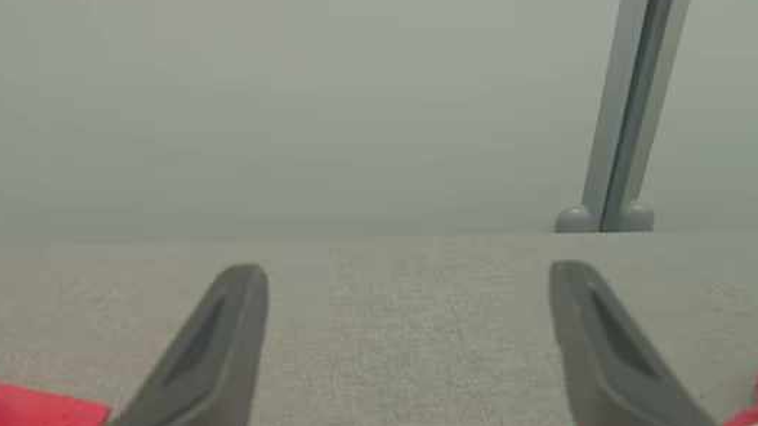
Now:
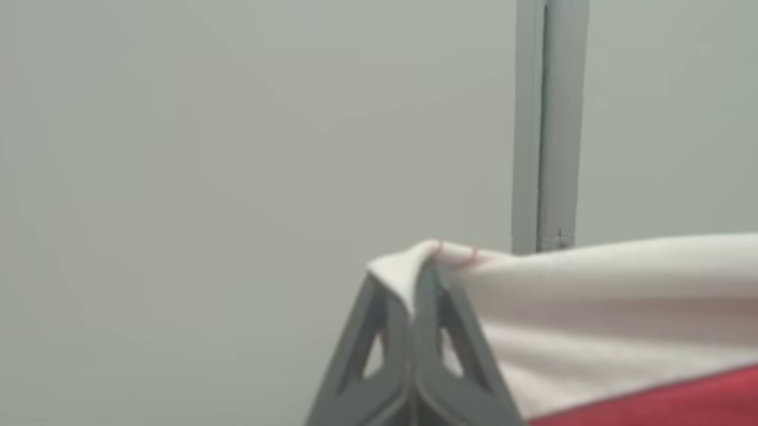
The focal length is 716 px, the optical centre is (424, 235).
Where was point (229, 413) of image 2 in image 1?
[316, 97]
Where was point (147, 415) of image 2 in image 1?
[235, 87]
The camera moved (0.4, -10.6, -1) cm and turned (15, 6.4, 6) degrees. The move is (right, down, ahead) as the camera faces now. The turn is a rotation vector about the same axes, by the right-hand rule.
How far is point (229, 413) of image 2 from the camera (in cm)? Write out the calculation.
Match in image 1: (316, 97)
Lens distortion: small
Corrected for the turn = (316, 97) rotated by (-15, -6.4, -6) degrees = (230, 301)
Shift in y = 301 - 413 = -112 px
Pixels from centre = 301 - 235 = 66 px
Depth = (focal length · move down - pixels from centre · move ahead) / shift = (716 · (-10.6) - 66 · (-1)) / (-112) = (-7589.6 - (-66)) / (-112) = -7523.6 / (-112) = 67.2 cm
